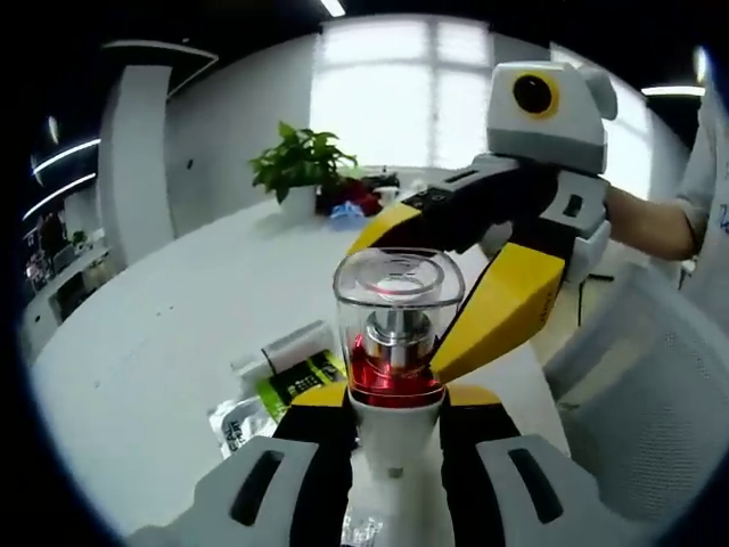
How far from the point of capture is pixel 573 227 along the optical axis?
70mm

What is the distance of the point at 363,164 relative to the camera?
1995mm

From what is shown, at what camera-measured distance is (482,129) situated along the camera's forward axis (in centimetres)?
178.3

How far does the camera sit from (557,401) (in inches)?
7.82

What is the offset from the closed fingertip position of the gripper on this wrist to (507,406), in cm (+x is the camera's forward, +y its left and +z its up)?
(7.0, -12.0, -7.3)

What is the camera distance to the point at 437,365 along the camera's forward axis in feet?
0.20

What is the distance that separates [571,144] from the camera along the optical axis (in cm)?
8.0

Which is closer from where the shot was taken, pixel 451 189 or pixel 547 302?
pixel 547 302

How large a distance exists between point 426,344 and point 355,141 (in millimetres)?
2241

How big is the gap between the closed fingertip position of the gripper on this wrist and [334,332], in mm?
186

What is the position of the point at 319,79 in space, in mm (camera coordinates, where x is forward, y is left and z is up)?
(1591, 640, 1884)

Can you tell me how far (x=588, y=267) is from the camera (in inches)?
2.72

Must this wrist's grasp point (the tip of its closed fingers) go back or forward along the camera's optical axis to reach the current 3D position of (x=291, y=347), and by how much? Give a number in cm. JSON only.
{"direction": "forward", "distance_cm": 10.6}

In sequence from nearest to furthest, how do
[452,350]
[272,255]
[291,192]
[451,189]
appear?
[452,350], [451,189], [272,255], [291,192]

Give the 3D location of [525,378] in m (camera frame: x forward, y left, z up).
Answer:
(0.221, -0.153, -0.108)

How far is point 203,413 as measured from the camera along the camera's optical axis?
16.4cm

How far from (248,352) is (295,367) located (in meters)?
0.07

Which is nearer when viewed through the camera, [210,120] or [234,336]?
[234,336]

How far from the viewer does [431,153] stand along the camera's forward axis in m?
1.93

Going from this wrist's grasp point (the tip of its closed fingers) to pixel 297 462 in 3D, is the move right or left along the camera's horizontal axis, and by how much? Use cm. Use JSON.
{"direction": "left", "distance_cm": 2.3}

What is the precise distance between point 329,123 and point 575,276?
2332mm

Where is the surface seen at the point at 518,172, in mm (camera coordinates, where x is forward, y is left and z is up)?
(117, -77, 64)

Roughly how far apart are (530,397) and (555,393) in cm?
4.3

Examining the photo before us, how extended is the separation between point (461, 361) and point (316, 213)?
928mm

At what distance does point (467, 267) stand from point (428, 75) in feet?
7.04

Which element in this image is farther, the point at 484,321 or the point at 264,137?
the point at 264,137

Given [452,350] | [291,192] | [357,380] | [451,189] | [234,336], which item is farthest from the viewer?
[291,192]
